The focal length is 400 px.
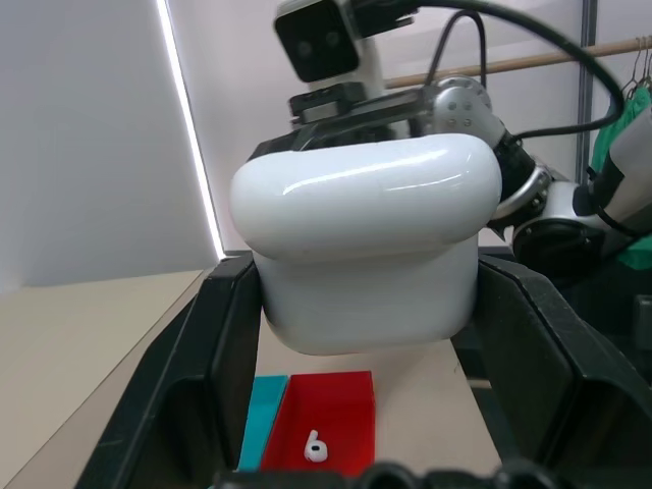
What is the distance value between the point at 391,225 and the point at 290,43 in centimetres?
15.9

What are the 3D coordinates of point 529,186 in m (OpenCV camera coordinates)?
(0.158, -0.046, 0.312)

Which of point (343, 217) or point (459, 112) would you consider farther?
point (459, 112)

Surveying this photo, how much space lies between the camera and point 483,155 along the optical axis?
0.077 meters

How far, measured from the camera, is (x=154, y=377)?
6.1 centimetres

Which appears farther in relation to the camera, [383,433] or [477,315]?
[383,433]

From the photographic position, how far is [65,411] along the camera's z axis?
0.393 metres

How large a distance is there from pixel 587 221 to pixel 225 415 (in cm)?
32.9

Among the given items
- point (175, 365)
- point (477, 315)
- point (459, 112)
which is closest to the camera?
point (175, 365)

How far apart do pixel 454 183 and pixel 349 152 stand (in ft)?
0.070

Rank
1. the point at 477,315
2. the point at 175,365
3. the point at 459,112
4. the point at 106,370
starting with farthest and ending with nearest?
the point at 106,370 → the point at 459,112 → the point at 477,315 → the point at 175,365

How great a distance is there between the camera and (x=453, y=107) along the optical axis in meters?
0.264

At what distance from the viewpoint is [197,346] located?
0.065 meters

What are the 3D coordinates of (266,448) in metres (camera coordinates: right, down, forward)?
(-0.041, 0.138, 0.271)

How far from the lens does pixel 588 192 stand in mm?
311

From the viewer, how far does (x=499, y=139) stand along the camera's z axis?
291 mm

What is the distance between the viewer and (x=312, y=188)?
75 millimetres

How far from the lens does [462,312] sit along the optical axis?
0.300ft

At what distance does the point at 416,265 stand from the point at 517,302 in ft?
0.068

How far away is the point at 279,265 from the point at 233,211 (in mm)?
15

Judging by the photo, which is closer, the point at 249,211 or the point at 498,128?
the point at 249,211

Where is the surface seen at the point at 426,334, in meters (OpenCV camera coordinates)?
(0.023, 0.021, 0.093)
